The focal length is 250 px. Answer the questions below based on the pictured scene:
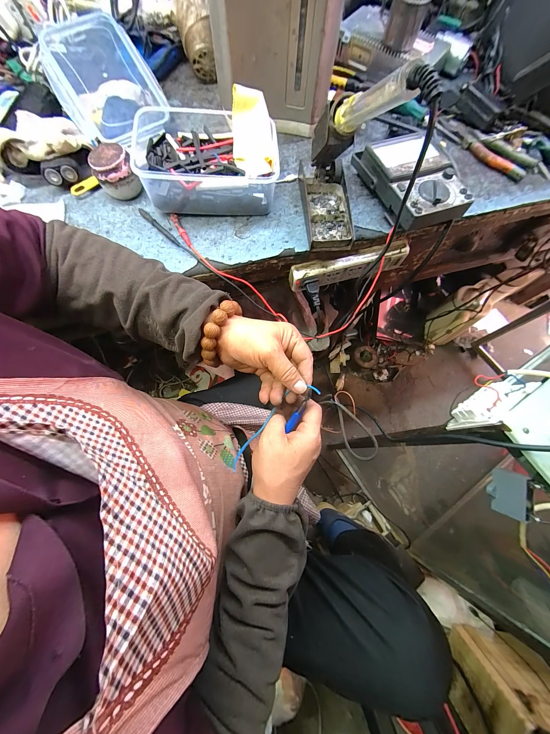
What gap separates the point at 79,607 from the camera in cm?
13.4

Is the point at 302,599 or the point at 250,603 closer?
the point at 250,603

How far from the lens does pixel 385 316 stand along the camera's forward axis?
4.699ft

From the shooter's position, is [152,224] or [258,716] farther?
[152,224]

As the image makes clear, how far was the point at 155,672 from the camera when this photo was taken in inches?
5.79

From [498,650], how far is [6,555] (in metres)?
1.217

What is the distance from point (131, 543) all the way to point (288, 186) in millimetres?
523

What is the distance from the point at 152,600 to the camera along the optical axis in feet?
0.471

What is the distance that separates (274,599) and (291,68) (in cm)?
71.9

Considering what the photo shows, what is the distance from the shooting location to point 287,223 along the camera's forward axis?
406 millimetres

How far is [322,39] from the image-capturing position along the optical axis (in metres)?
0.351

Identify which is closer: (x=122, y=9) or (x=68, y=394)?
(x=68, y=394)

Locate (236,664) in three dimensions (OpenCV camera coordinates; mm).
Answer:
(-36, 280, 232)

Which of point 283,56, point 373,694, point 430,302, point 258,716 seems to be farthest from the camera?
point 430,302

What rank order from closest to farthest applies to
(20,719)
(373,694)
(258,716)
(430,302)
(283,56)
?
(20,719), (258,716), (373,694), (283,56), (430,302)

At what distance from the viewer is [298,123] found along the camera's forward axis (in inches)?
17.80

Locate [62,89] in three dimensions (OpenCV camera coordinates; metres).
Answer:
(-0.351, -0.457, 0.407)

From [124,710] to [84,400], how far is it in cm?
19.5

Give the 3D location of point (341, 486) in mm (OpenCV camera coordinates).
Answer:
(276, 495, 1019)

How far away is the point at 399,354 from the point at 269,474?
43.62 inches

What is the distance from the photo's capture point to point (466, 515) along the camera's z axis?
1.029 meters

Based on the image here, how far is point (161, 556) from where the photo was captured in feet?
0.524
